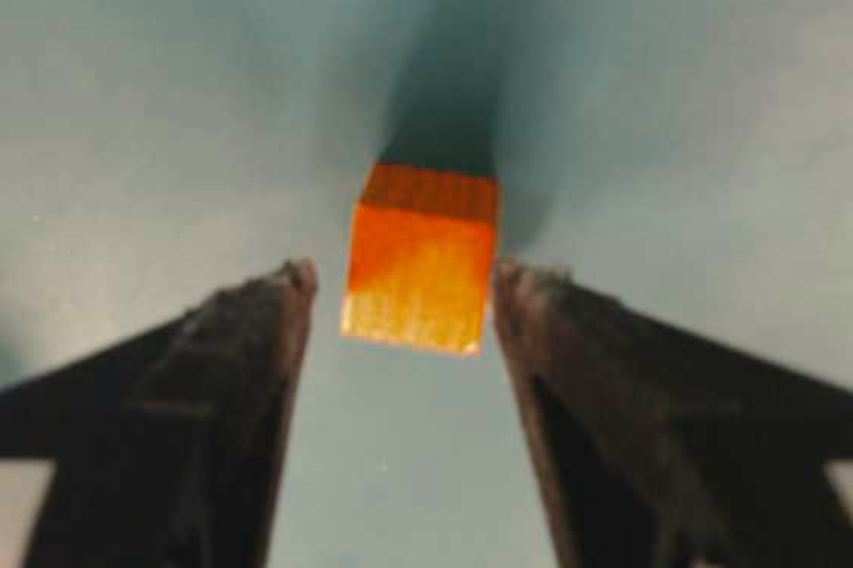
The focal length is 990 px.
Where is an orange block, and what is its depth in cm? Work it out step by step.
Position in the image: (422, 245)
Edges: (352, 248), (492, 268)
Size in pixels = sqrt((492 - 352)**2 + (268 - 248)**2) = 141 px
Actual size ~ 2.1 cm
Distance = focal length * actual size / size in pixels = 990 * 2.1 / 141 = 14.7 cm
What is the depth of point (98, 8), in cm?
16.6
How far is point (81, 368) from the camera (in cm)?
10.4
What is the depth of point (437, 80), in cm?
16.1
